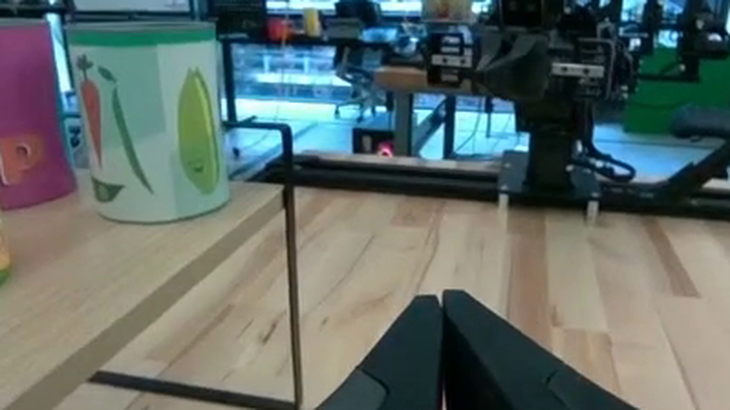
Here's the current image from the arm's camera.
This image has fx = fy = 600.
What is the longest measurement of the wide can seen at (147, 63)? approximately 8.3 centimetres
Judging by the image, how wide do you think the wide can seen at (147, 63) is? approximately 5.6 centimetres
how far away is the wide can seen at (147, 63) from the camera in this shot approximately 23.8 centimetres
